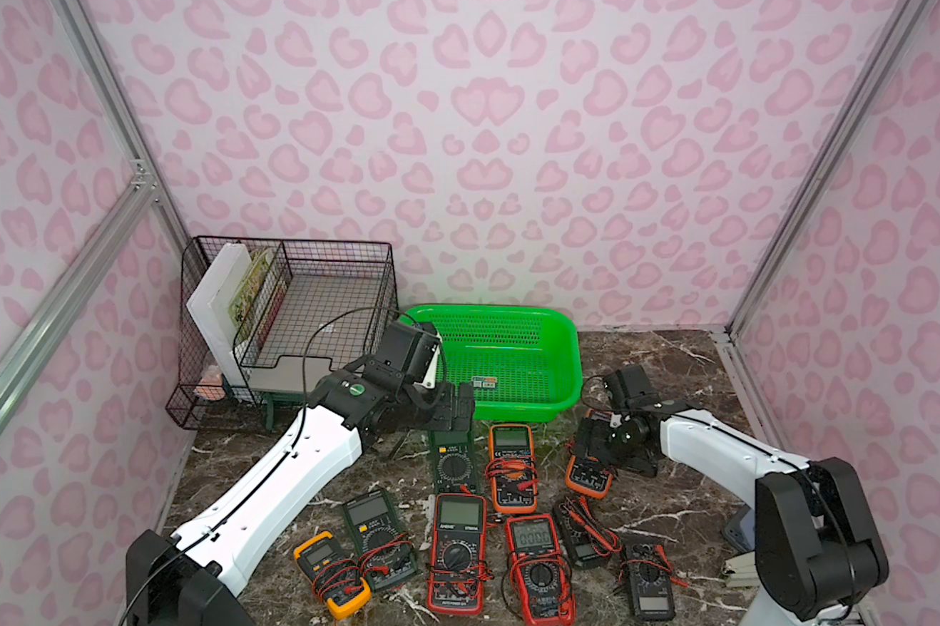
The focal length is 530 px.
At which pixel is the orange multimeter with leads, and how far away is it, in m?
(515, 487), 0.935 m
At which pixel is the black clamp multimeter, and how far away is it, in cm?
(647, 563), 83.9 cm
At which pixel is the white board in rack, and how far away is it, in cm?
(210, 303), 90.6 cm
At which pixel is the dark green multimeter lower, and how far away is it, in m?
(381, 530), 0.893 m
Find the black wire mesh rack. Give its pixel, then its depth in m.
(262, 315), 0.984 m
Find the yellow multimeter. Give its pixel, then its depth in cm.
(334, 578), 82.6 cm
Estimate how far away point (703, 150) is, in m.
0.952
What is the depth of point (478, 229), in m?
1.077
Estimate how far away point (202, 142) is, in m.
0.929
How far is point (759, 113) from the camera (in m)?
0.904
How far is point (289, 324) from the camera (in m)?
1.088
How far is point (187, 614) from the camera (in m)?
0.413
